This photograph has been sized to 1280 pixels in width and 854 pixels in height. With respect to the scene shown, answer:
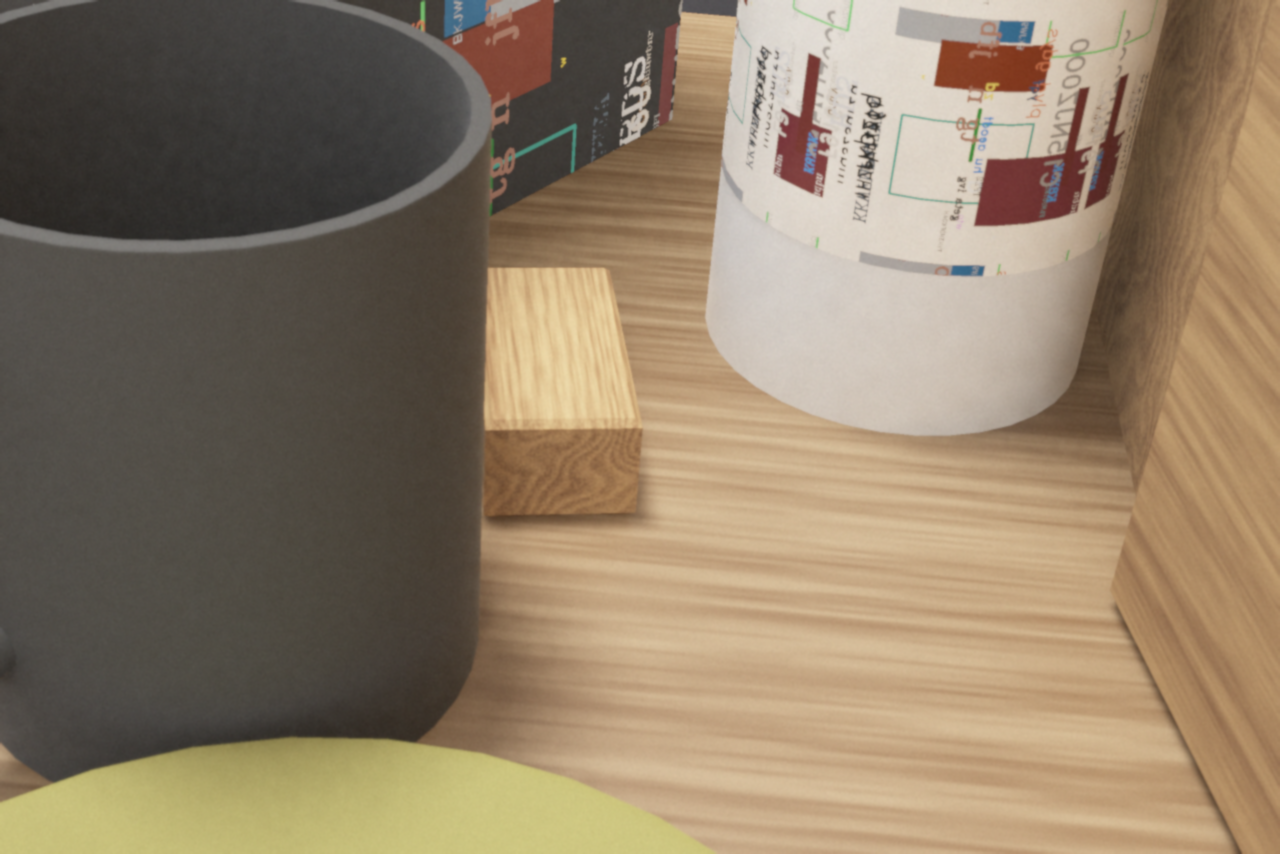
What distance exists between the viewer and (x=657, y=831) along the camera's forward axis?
268 mm

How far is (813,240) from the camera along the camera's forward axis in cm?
37.6

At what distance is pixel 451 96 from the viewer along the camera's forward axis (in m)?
0.288

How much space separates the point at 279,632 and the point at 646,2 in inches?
10.09

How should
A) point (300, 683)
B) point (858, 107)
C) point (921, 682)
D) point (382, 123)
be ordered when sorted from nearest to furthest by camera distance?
point (300, 683), point (382, 123), point (921, 682), point (858, 107)

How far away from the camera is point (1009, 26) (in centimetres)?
34.0

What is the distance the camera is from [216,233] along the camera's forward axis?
1.077 feet

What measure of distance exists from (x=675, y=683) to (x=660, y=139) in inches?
8.62

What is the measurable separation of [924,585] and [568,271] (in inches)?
4.12

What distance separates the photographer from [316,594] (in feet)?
0.894

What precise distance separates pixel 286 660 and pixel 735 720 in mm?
83

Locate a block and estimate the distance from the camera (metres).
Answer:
[557,396], 0.354 metres

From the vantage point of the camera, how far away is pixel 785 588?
0.348 m

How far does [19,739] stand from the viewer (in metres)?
0.294

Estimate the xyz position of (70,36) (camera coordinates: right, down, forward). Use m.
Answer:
(-0.093, -0.064, 0.297)

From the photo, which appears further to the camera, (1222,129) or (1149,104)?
(1149,104)

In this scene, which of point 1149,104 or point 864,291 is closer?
point 864,291

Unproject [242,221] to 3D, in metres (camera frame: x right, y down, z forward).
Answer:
(-0.072, -0.037, 0.327)
